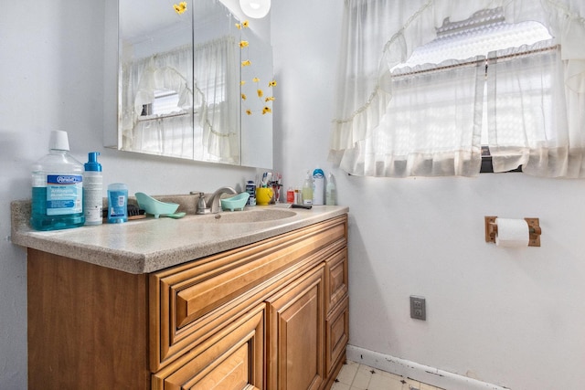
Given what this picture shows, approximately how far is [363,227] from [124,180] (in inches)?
45.0

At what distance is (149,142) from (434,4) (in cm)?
138

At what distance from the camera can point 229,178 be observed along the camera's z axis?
4.77 feet

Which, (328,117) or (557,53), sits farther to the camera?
(328,117)

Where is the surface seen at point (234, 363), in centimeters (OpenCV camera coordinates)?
(-14, 41, 64)

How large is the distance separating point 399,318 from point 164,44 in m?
1.66

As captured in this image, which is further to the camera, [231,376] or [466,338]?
[466,338]

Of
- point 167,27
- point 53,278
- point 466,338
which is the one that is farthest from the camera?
point 466,338

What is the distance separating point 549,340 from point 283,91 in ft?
5.95

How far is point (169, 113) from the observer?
105cm

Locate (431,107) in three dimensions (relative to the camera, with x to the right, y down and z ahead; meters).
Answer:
(0.65, -0.41, 1.25)

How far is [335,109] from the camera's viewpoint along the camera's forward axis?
1.43m

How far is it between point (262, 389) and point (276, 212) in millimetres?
709

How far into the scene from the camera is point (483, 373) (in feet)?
4.08

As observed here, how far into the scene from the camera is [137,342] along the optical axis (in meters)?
0.46

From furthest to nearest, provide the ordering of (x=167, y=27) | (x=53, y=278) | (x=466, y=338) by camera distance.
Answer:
(x=466, y=338) → (x=167, y=27) → (x=53, y=278)

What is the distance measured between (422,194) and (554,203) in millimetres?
496

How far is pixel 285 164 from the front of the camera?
5.60 ft

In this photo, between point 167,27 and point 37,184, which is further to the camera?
point 167,27

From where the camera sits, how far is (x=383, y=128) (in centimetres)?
135

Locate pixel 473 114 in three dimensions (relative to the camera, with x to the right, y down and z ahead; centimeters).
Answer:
(80, -35, 118)

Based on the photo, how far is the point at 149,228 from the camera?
2.47 feet

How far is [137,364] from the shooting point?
460 mm
